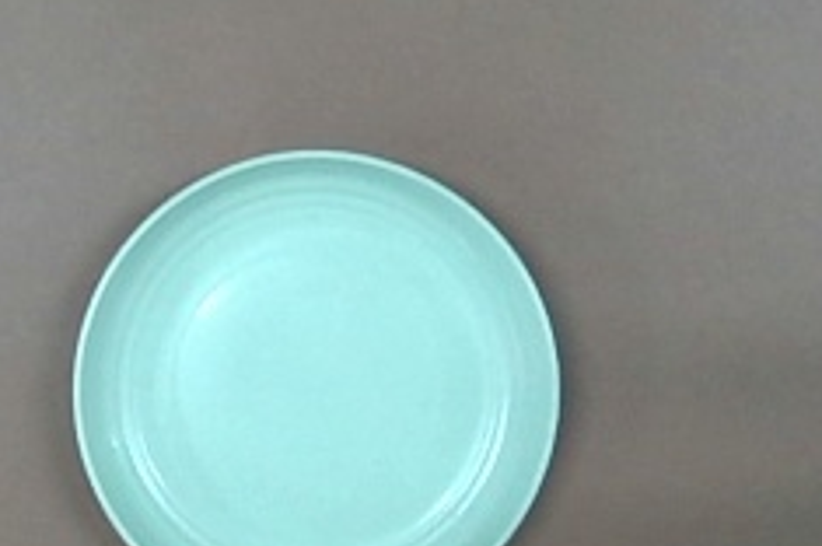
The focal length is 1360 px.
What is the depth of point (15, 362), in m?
0.58
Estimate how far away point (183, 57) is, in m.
0.58
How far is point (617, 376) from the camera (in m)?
0.58
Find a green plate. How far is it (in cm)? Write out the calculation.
Location: (316, 390)
Edge pixels: (75, 392), (557, 392)
Span in pixels = 557 - 75 = 482 px
True span ≈ 19.9 cm
Distance = focal length · true span / span in pixels = 1360 · 19.9 / 482 = 56.1 cm
